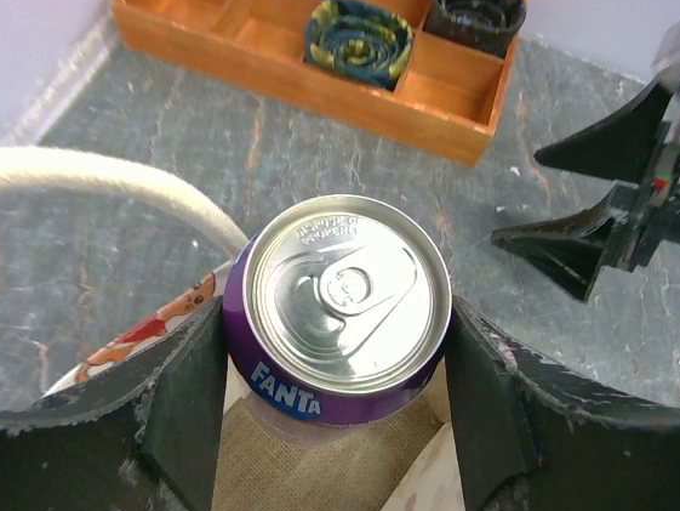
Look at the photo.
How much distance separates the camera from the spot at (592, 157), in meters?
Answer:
Roughly 0.354 meters from the viewpoint.
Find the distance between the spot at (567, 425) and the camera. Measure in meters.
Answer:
0.062 meters.
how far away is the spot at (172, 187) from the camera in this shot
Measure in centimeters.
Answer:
13.7 centimeters from the camera.
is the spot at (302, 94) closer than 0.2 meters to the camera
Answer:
No
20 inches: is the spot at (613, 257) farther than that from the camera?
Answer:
No
